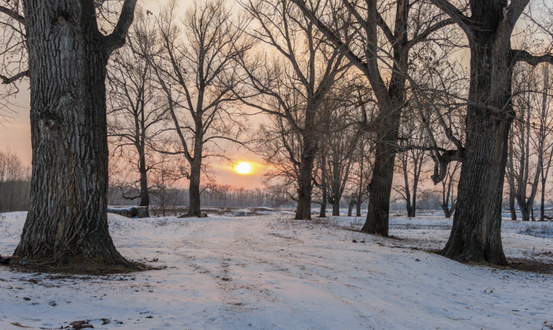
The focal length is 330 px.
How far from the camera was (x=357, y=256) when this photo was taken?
7.01 metres

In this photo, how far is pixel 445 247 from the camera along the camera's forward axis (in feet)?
27.8

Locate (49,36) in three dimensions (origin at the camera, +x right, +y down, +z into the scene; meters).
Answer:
(-3.48, -1.98, 5.03)

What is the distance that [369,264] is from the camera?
630 centimetres

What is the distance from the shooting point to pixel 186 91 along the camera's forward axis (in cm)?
2173

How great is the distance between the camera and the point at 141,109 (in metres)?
24.1

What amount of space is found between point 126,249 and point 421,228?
57.4 ft

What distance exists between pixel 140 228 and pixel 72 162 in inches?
293

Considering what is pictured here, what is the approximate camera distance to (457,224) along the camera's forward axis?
8344 millimetres

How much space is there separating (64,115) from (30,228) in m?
1.77

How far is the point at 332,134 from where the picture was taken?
11.6 meters

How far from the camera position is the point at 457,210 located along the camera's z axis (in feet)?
27.4

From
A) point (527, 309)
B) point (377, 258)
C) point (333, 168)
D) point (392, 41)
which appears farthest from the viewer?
point (333, 168)

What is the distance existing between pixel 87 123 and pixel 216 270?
3063 mm

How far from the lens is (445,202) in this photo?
34812mm

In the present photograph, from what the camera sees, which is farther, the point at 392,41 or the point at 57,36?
the point at 392,41

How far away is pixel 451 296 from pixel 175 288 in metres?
4.17

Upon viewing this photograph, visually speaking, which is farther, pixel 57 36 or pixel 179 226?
pixel 179 226

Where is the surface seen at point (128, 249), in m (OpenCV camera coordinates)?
(-3.17, 1.81, 7.04)

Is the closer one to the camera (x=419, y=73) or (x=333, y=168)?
(x=419, y=73)

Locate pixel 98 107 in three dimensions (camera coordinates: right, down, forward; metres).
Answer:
(-2.89, -0.93, 5.32)

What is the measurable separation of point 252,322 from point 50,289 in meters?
2.29

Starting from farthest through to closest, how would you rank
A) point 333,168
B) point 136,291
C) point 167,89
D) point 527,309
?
point 333,168, point 167,89, point 527,309, point 136,291
